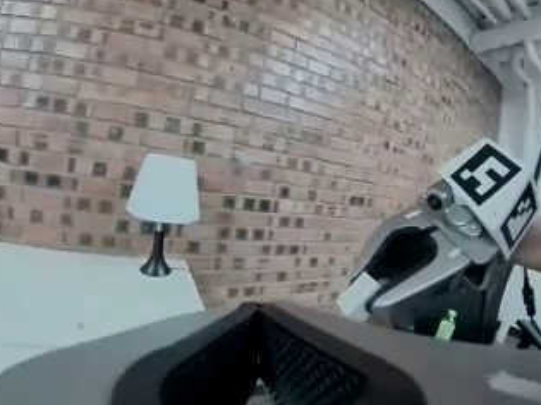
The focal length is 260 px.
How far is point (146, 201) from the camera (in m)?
0.650
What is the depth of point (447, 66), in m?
1.292
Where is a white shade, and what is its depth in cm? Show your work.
Position in the image: (167, 193)
Endpoints: (163, 155), (163, 222)
Size in pixels = 222 − 155 = 67 px
Physical size ≈ 17.7 cm
Distance = focal length × physical size / size in pixels = 260 × 17.7 / 67 = 68.7 cm
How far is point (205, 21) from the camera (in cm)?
78.6
